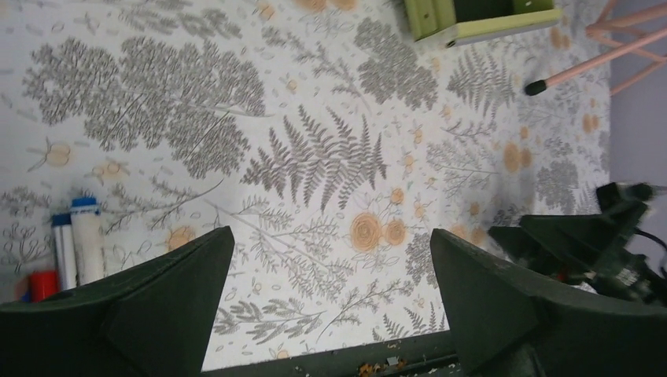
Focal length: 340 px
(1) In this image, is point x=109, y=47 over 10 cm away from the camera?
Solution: Yes.
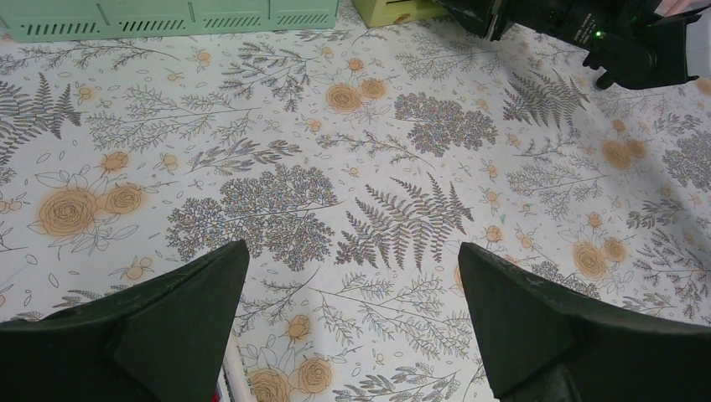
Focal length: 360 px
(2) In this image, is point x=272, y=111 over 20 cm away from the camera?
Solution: Yes.
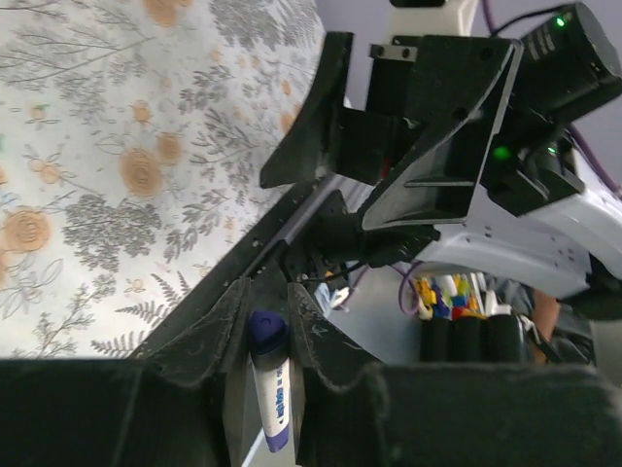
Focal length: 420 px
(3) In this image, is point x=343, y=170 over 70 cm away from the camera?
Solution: No.
